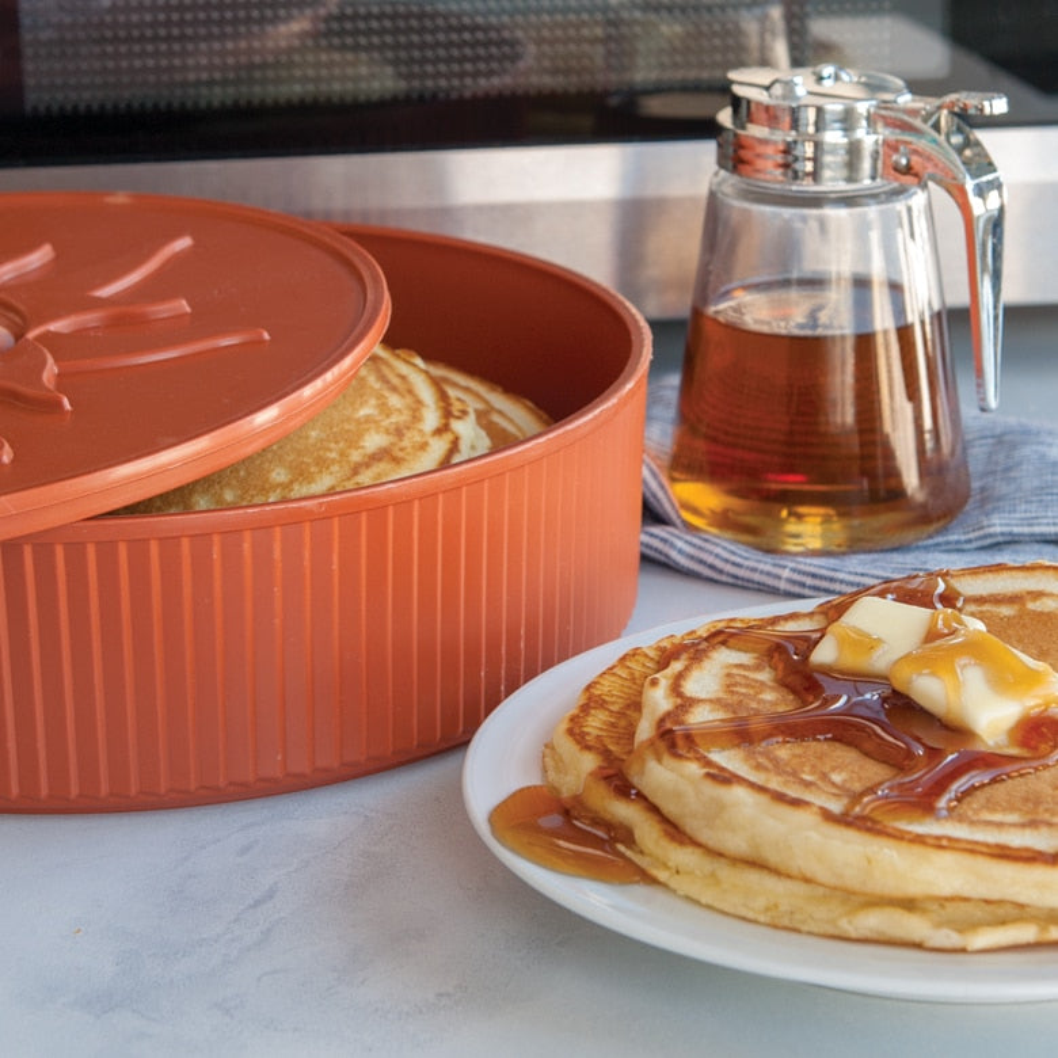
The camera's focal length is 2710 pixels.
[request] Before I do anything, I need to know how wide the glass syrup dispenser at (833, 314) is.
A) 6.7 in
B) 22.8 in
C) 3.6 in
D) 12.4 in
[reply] C
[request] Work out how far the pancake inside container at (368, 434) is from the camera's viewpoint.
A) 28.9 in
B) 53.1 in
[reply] A
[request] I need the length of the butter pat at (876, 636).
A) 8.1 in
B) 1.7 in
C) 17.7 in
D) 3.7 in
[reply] B
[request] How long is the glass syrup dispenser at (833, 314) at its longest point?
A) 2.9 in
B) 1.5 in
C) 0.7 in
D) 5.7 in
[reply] D
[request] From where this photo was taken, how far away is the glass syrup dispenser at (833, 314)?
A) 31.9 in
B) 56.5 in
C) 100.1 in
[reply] A
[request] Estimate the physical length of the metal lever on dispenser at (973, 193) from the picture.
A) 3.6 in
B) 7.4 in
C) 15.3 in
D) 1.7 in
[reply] A
